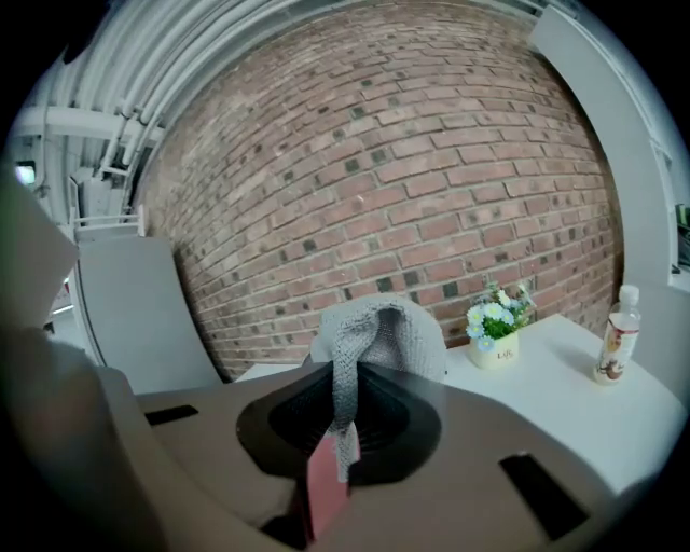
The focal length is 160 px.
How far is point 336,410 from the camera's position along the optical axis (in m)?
0.091

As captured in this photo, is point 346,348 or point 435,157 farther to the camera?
point 435,157

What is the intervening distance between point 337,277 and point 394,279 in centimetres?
16.4

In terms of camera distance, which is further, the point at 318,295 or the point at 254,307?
the point at 254,307

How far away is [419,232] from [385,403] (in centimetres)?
42.8

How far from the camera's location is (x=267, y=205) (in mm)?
492

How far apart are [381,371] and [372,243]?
393 mm

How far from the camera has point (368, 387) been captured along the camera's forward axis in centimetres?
8.2

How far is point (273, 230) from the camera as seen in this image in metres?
0.507

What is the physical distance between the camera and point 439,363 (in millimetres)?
88

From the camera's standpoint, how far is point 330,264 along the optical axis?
483mm

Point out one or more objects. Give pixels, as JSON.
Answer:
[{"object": "grey cloth", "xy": [381, 328]}]

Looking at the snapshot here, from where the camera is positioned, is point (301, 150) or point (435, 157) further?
point (301, 150)

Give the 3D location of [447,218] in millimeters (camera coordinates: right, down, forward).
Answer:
(276, -166, 379)

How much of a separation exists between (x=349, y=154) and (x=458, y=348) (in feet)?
2.129

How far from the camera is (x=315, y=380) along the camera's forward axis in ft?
0.251

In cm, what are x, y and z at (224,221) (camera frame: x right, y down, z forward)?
(-49.0, -23.9, 55.1)

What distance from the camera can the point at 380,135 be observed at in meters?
0.369
